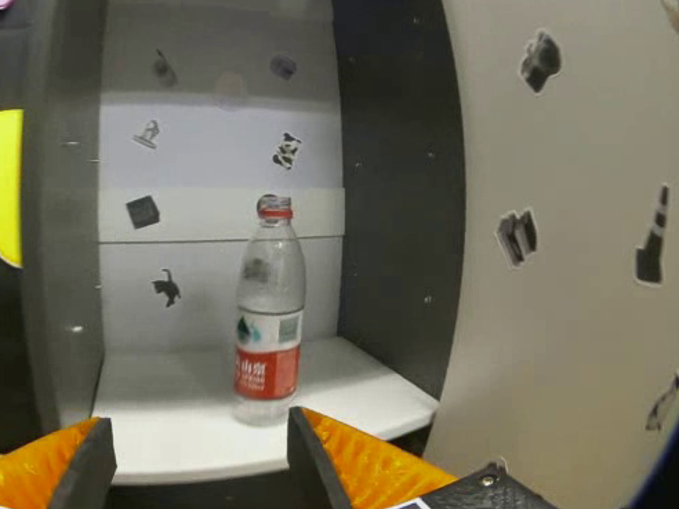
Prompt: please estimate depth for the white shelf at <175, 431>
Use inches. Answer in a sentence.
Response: The white shelf at <175, 431> is at a depth of 13.5 in.

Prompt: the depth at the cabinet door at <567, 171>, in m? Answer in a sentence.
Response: The z-distance from the camera to the cabinet door at <567, 171> is 0.291 m.

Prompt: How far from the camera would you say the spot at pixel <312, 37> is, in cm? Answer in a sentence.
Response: The camera is separated from the spot at pixel <312, 37> by 58.8 cm.

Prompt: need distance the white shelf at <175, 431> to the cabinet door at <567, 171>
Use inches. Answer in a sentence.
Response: The 3D distance between the white shelf at <175, 431> and the cabinet door at <567, 171> comes to 15.5 in.

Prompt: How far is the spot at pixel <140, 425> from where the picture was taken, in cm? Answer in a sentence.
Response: The depth of the spot at pixel <140, 425> is 34.1 cm.

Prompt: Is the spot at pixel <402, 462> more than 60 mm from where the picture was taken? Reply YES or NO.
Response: YES

